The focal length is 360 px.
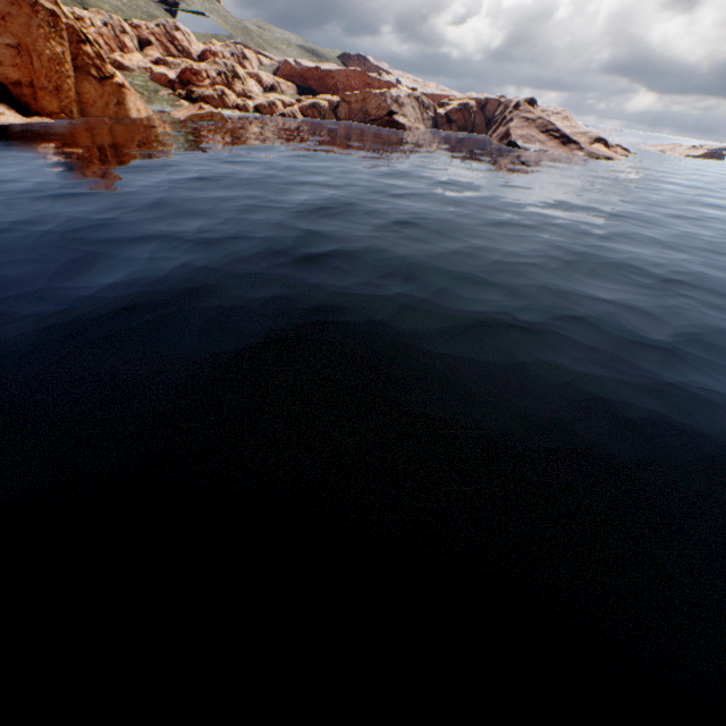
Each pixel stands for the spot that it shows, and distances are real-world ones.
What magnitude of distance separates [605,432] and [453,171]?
50495 millimetres

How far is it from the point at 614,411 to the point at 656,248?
27.4 m

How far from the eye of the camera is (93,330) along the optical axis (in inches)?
563

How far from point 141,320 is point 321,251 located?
11805 mm

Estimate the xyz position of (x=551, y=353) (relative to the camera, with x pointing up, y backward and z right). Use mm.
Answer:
(440, -16578, 8626)

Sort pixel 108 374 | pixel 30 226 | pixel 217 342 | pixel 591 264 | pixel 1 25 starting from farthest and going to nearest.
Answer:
pixel 1 25 → pixel 591 264 → pixel 30 226 → pixel 217 342 → pixel 108 374

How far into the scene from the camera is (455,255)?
998 inches

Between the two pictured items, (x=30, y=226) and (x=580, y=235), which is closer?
(x=30, y=226)

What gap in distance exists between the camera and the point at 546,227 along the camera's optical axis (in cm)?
3388

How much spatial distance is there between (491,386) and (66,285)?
1944 centimetres

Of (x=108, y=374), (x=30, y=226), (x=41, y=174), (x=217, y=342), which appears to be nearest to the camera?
(x=108, y=374)

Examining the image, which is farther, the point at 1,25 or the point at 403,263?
the point at 1,25

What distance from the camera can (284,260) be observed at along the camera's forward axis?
21.6 metres

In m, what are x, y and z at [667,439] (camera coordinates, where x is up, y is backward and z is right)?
(-2.72, -12.88, 10.80)

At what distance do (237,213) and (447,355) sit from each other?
20790mm

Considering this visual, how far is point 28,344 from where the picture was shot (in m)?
13.2

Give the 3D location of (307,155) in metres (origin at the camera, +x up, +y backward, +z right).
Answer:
(28.64, -50.22, -7.61)

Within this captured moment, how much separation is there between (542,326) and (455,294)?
484cm

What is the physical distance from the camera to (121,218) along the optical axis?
2419cm

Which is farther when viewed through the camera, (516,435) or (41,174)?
(41,174)

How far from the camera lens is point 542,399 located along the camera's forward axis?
1388 centimetres

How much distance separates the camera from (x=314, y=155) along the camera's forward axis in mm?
50781

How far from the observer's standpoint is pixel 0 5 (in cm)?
4612
